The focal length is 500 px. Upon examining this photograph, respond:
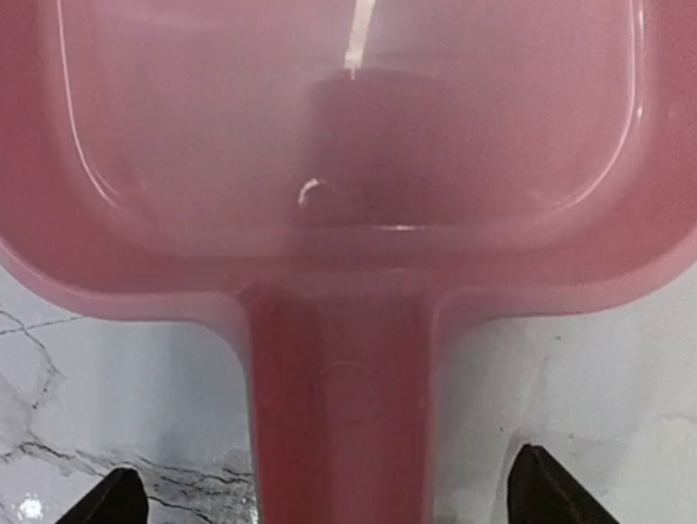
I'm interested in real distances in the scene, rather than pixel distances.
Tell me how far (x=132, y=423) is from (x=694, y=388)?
14.0cm

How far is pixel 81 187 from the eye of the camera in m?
0.096

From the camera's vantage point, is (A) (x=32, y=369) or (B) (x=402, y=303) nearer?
(B) (x=402, y=303)

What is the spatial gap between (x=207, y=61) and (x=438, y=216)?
0.179 feet

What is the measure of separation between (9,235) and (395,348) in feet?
0.222

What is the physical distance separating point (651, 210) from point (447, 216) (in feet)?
0.141

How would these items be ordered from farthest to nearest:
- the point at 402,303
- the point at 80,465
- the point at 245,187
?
the point at 80,465, the point at 245,187, the point at 402,303

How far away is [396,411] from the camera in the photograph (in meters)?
0.077

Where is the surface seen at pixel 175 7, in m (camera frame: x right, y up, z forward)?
(-0.034, 0.051, 0.088)

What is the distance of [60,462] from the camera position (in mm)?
117

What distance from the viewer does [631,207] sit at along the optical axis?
0.297 feet

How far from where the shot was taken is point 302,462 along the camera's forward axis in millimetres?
76

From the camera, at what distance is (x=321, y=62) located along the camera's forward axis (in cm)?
8.9

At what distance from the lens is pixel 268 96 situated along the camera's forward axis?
3.60 inches

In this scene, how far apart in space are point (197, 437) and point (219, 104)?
0.076 metres

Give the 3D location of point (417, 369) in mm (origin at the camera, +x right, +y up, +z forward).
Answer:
(11, -17, 76)

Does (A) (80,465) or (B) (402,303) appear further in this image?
(A) (80,465)

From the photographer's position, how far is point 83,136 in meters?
0.095

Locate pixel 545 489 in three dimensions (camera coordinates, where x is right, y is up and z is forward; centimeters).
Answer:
(3.8, -4.3, 8.3)

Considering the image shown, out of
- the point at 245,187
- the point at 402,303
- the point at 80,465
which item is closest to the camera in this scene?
the point at 402,303

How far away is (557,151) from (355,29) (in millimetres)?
46

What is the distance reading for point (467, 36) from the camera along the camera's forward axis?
0.285 feet
